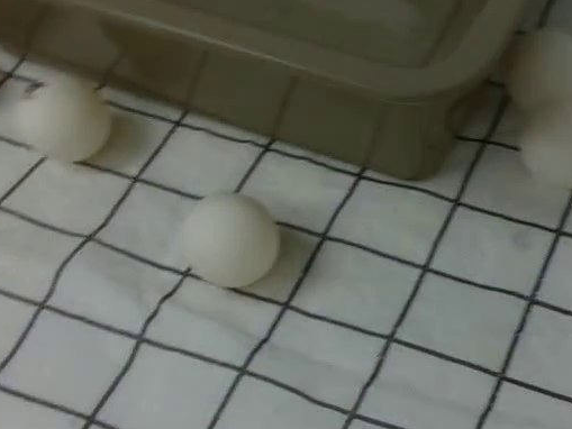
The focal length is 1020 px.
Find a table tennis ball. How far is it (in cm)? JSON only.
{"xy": [550, 72], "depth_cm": 49.2}
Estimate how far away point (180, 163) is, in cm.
49.0
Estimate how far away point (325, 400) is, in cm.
40.6
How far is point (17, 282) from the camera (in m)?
0.455
